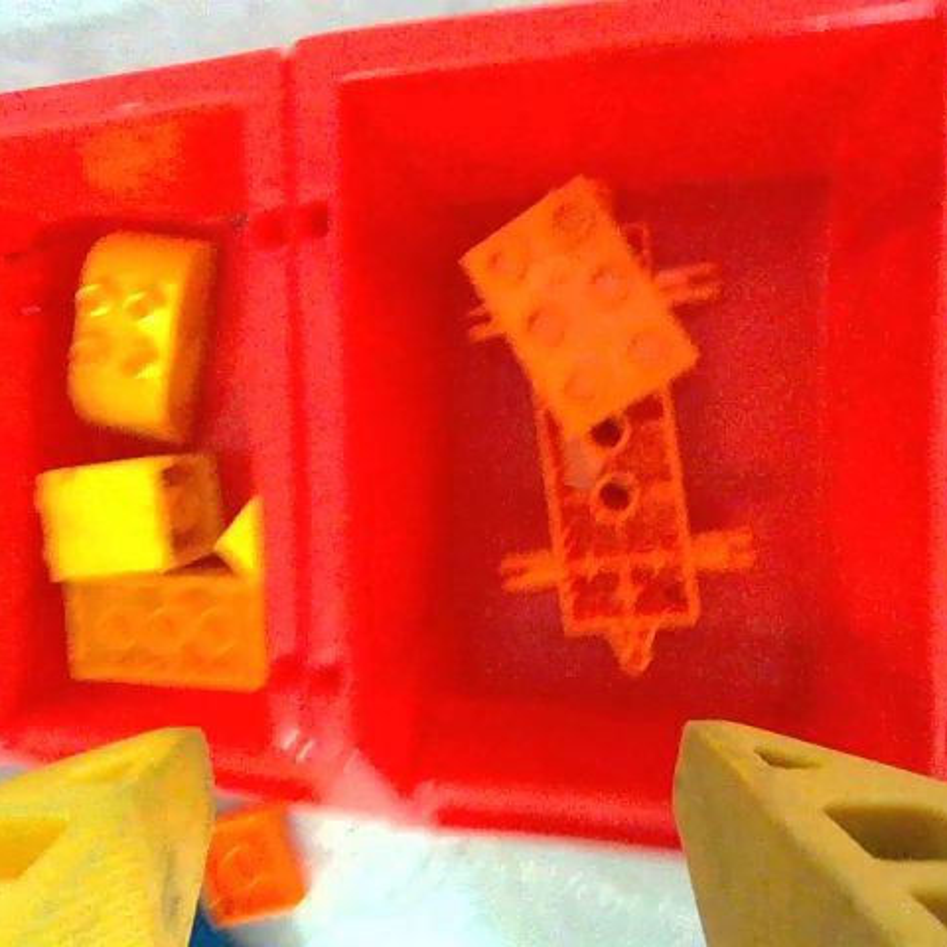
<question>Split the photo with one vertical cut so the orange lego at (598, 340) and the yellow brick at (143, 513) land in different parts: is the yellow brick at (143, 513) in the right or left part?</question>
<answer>Left</answer>
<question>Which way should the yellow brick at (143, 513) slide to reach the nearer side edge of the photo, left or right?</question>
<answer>Left</answer>
